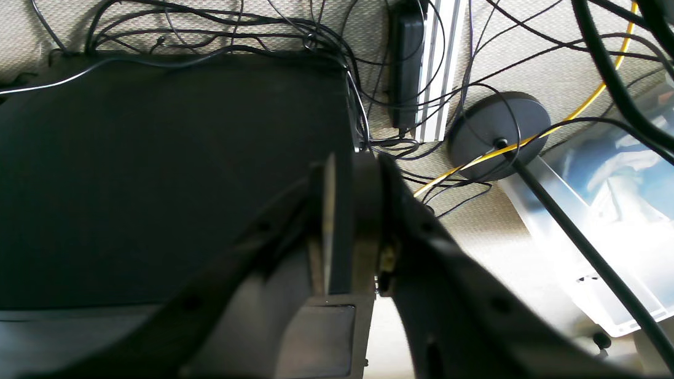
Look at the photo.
Assess if the spot at <335, 311> is at a larger distance from the camera than the spot at <214, 91>. Write 1 for yes and 0 for no. -> 0
When you look at this picture and think about how far things are from the camera, which would you say is nearer, the spot at <311, 8> or the spot at <521, 247>? -> spot at <311, 8>
Which one is farther, camera-wise: the spot at <425, 19> or the spot at <434, 339>? -> spot at <425, 19>
Please verify whether the lens is less than 20 cm from the spot at <90, 91>. Write 1 for yes and 0 for no. -> 0
